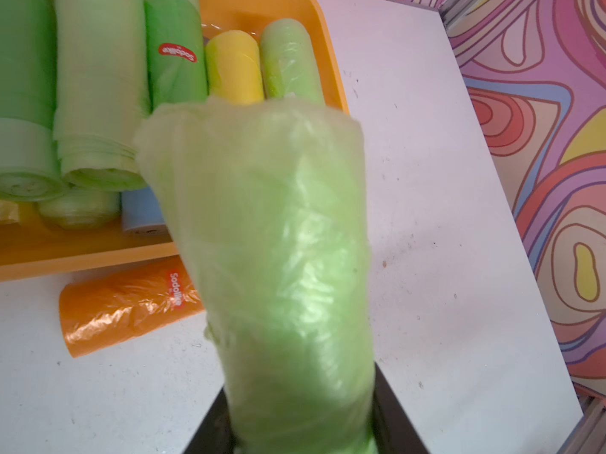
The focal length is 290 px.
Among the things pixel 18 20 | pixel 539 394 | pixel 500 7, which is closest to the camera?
pixel 18 20

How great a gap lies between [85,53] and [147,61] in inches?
1.54

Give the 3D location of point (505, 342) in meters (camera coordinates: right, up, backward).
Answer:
(0.293, -0.157, -0.423)

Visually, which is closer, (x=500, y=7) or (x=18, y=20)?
(x=18, y=20)

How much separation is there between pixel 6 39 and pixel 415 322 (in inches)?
16.34

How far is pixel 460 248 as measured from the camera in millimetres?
421

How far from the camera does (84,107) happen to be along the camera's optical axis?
0.508ft

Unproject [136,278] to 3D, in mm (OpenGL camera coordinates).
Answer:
(-117, -34, -199)

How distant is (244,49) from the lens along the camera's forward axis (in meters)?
0.215

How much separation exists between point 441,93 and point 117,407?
57.2 cm

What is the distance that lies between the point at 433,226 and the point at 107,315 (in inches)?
15.14

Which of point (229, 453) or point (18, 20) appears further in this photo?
point (18, 20)

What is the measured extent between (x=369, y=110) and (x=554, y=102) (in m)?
0.337

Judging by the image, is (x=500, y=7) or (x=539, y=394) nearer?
(x=539, y=394)

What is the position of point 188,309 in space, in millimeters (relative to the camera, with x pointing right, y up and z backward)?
(-85, -57, -211)

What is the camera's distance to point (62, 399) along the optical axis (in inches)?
7.72

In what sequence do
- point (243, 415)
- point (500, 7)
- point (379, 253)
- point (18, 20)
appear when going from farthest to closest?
point (500, 7)
point (379, 253)
point (18, 20)
point (243, 415)

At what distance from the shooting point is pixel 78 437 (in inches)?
7.72

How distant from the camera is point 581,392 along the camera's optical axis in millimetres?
524

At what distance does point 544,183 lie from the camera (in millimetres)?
510

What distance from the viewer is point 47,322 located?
0.657 ft

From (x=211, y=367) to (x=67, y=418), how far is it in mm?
97

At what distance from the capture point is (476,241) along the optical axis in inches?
17.39
